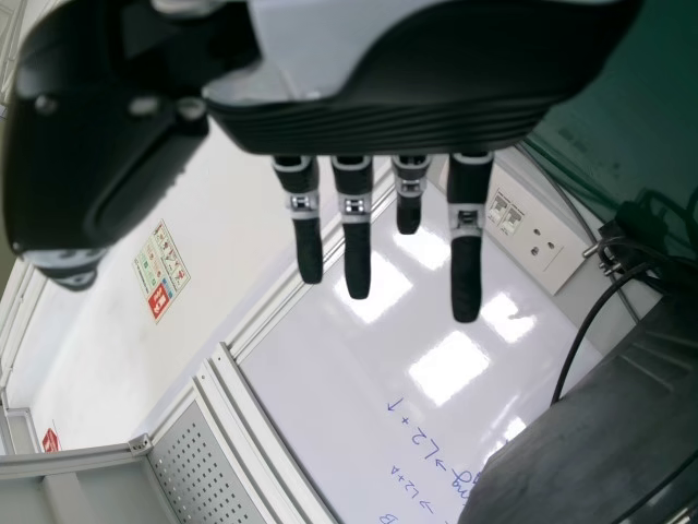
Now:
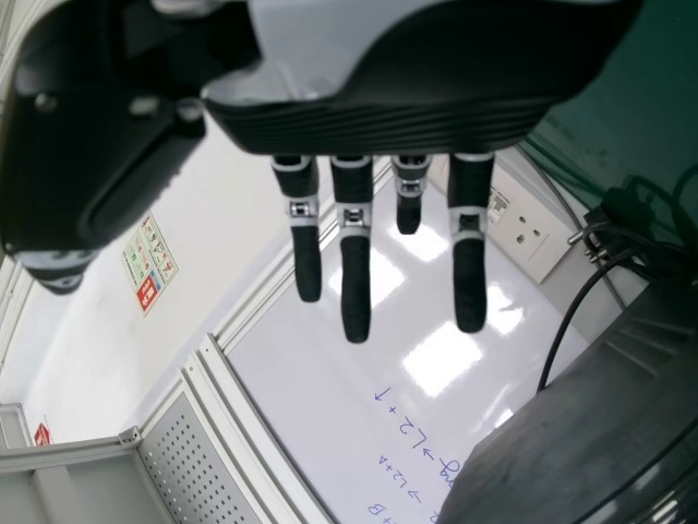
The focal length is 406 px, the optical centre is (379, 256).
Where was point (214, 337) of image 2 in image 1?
[226, 346]
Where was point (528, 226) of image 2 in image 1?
[542, 238]
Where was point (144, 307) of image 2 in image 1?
[156, 314]
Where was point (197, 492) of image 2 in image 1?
[207, 500]
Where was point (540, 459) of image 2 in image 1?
[558, 472]
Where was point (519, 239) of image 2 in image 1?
[533, 251]
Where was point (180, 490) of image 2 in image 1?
[190, 498]
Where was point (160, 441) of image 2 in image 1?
[171, 449]
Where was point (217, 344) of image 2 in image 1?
[229, 353]
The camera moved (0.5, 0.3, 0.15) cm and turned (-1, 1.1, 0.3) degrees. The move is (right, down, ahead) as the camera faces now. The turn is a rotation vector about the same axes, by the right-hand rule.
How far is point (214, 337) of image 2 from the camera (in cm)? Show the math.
Same point in image 1: (226, 346)
Lens distortion: too large to triangulate
Depth ~ 39.8 cm
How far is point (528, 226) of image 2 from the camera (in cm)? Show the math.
Same point in image 1: (542, 238)
Lens distortion: small
Without the rotation = (542, 238) rotated by (1, -1.1, -0.3) degrees = (533, 230)
Shift in x = 533 - 528 = 5 px, too small to triangulate
Depth ~ 26.7 cm
